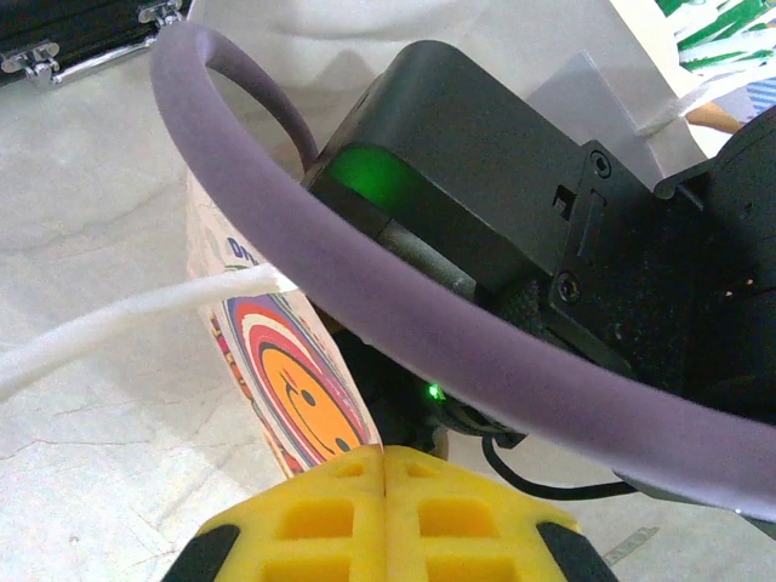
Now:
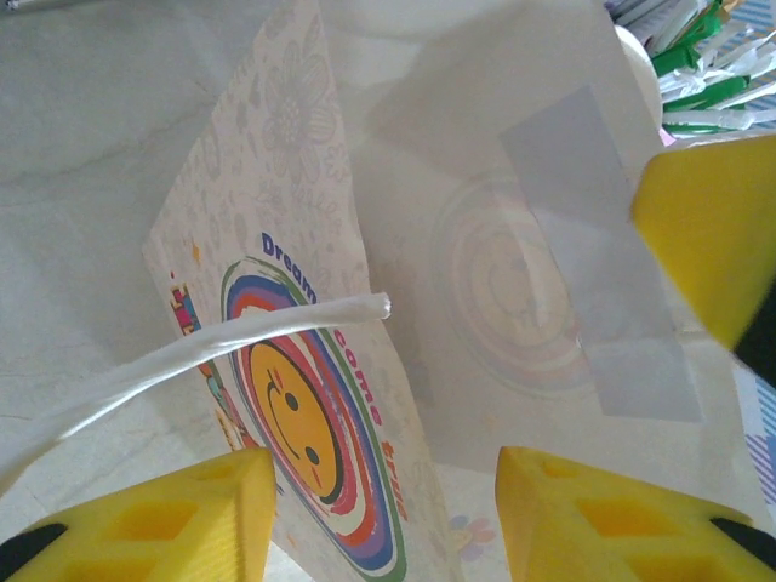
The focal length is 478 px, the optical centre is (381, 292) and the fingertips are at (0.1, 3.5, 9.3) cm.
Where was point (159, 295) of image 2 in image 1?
[205, 327]
